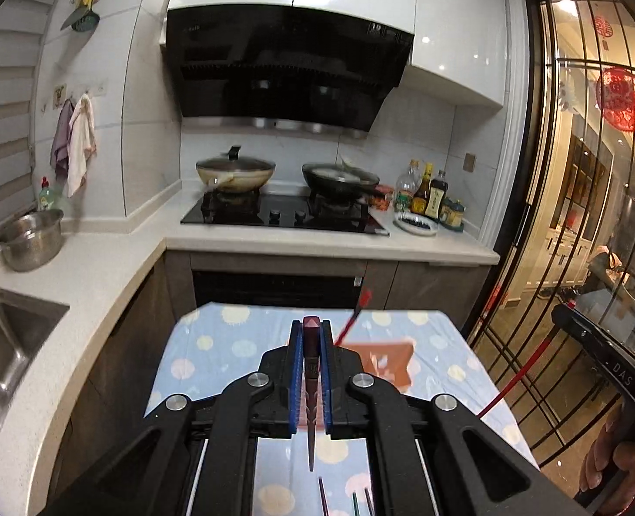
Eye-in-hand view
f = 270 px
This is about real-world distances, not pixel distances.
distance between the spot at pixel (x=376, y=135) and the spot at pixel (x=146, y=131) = 1.075 m
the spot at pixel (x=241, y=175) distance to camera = 0.894 m
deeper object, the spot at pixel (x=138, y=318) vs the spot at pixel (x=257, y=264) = the spot at pixel (x=257, y=264)
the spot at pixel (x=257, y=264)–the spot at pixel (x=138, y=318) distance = 0.410 m
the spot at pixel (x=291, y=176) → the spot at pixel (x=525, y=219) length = 1.137 m
